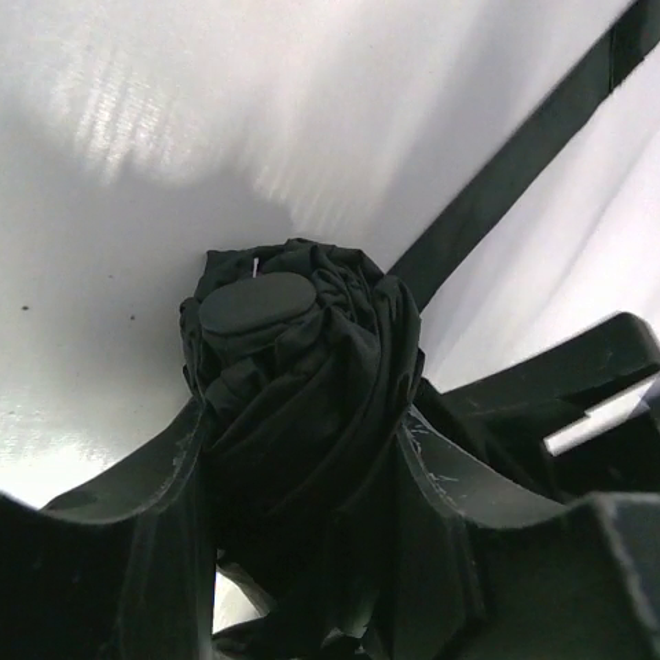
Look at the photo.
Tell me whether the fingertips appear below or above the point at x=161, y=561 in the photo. The fingertips appear above the point at x=161, y=561 in the photo.
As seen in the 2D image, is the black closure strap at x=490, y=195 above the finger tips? Yes.
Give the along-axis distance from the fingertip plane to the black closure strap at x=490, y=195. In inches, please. Along the tool axis, the black closure strap at x=490, y=195 sits beyond the tool tip by 3.1 in.
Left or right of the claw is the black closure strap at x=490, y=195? With respect to the fingers, the black closure strap at x=490, y=195 is located on the right.
